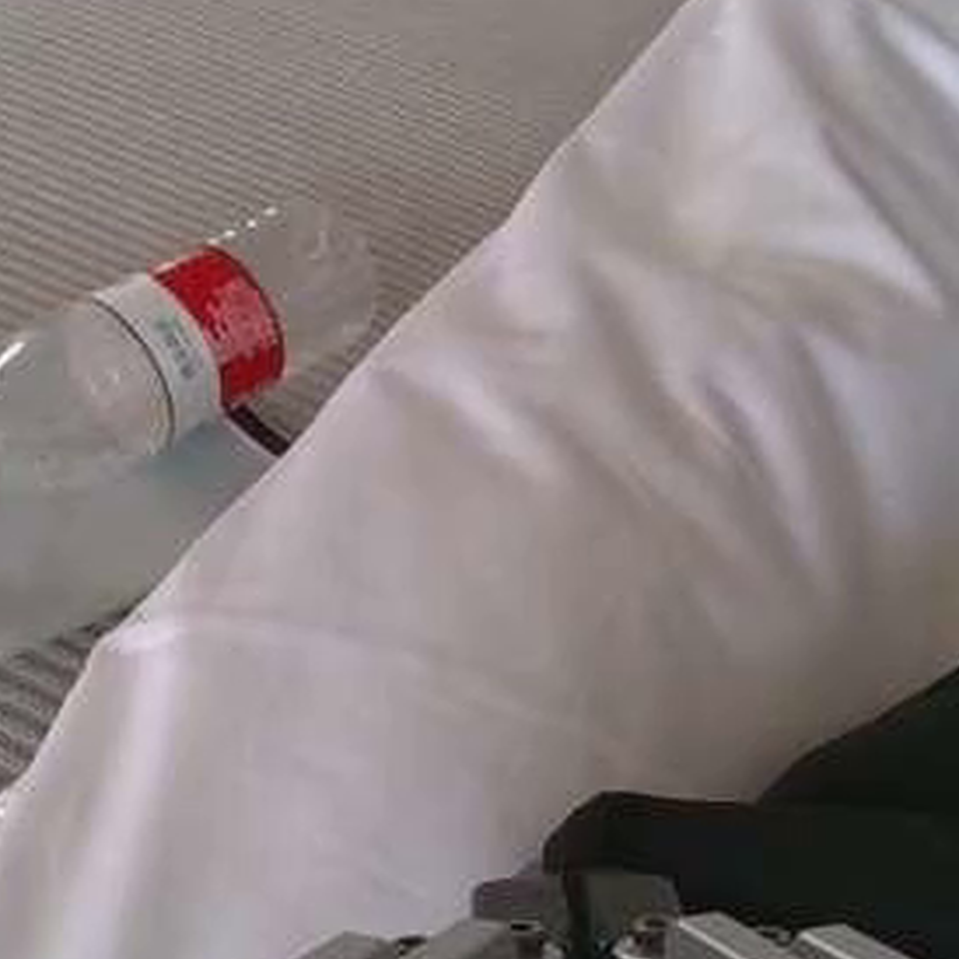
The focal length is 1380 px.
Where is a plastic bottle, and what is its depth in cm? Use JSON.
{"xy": [145, 358], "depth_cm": 49.5}
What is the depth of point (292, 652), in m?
0.264
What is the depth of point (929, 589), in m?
0.324
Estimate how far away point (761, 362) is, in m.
0.353
